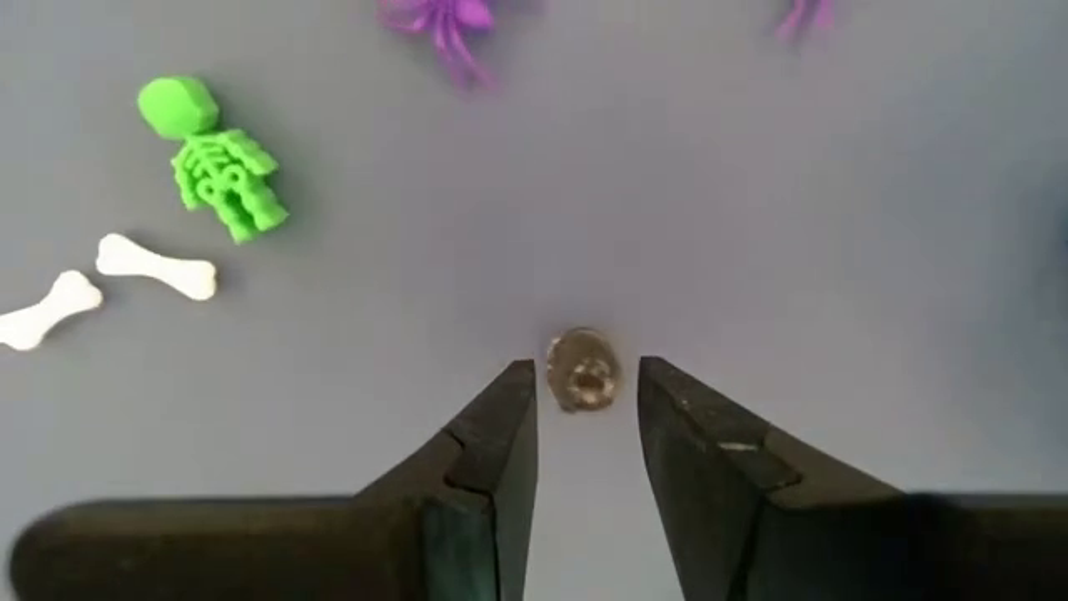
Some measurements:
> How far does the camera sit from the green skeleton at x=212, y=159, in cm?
Roughly 11 cm
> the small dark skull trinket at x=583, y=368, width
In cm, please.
Roughly 2 cm
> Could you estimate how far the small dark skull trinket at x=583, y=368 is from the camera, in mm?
Roughly 130 mm
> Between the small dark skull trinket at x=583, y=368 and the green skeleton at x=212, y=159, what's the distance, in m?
Roughly 0.09 m
